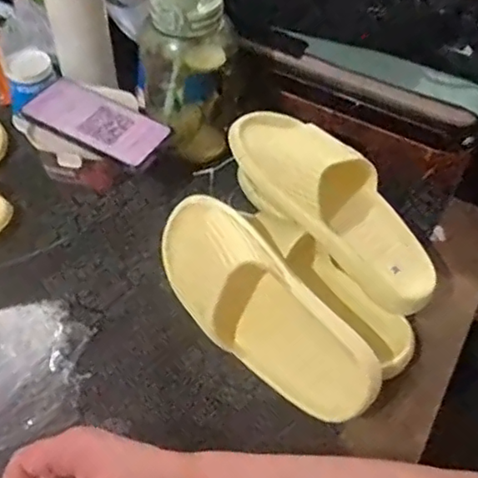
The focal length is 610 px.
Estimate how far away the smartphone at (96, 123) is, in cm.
67.3
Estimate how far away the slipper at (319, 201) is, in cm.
59.4
